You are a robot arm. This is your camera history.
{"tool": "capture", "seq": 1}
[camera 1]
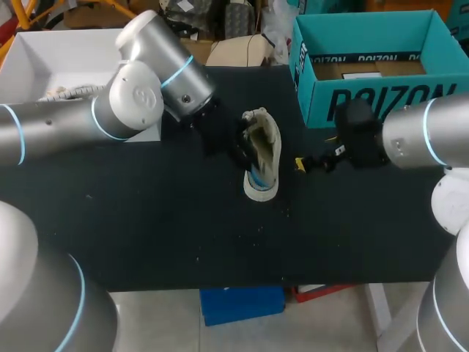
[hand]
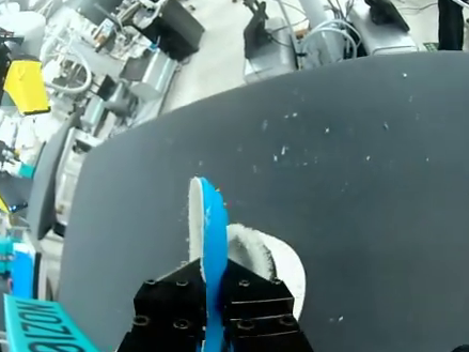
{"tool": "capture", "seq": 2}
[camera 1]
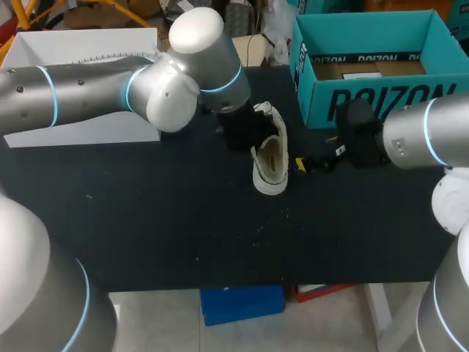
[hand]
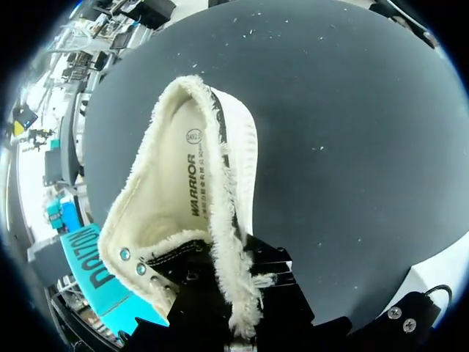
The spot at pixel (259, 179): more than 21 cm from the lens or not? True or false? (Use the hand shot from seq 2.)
false
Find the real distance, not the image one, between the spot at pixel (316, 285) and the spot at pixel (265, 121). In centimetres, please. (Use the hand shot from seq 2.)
approximately 18.3 cm
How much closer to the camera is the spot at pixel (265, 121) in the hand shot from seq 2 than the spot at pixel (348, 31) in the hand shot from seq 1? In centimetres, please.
60.6 cm
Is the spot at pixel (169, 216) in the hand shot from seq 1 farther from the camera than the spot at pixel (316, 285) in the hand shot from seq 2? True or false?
true
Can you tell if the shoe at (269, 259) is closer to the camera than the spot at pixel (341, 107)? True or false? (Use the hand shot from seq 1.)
true
